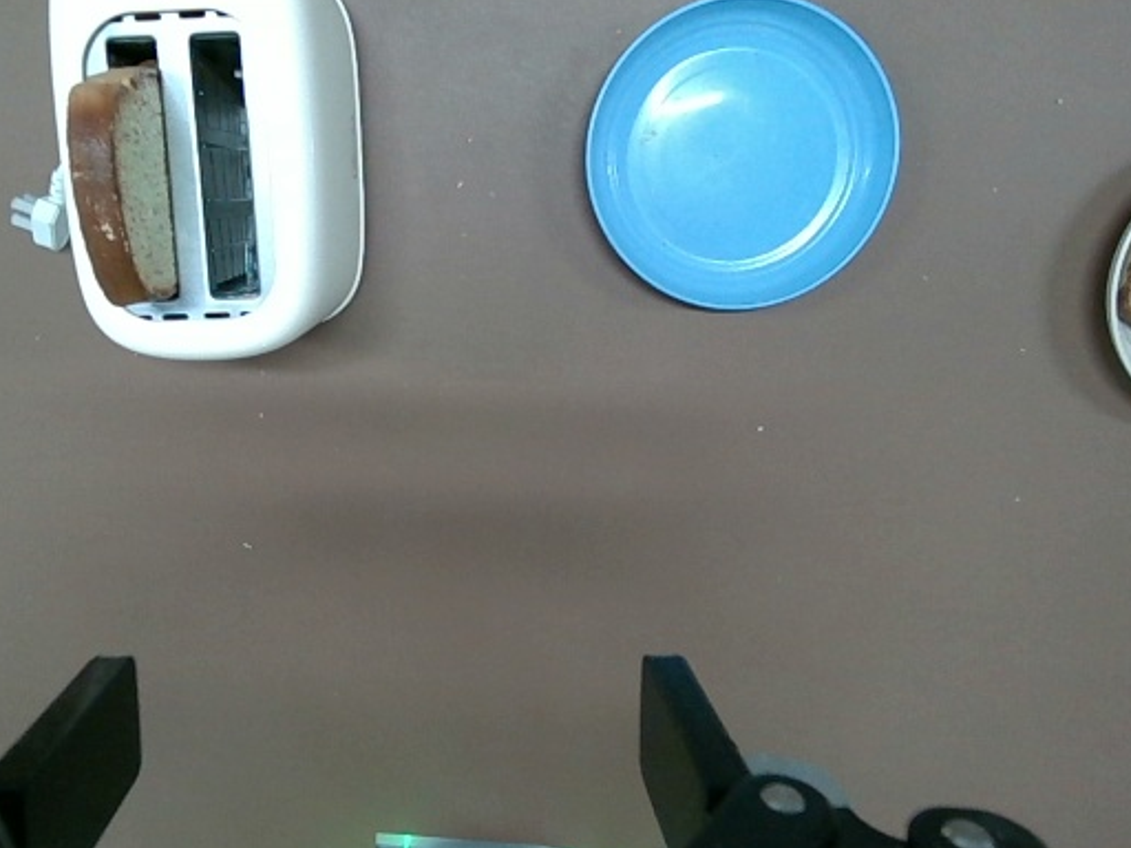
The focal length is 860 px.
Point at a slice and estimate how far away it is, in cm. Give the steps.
Position in the image: (113, 109)
Opposite edges: (110, 70), (131, 303)
Span in pixels = sqrt((131 - 110)**2 + (303 - 70)**2) = 234 px
Physical span ~ 10.0 cm
Distance = focal length * physical span / span in pixels = 860 * 10.0 / 234 = 36.8 cm
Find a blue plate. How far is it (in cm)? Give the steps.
Position in the image: (745, 131)
Opposite edges: (588, 150), (897, 150)
Span in pixels = 897 - 588 = 309 px
Physical span ~ 19.5 cm
Distance = focal length * physical span / span in pixels = 860 * 19.5 / 309 = 54.3 cm
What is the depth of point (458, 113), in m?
0.563
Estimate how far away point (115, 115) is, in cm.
35.4
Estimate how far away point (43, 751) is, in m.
0.117
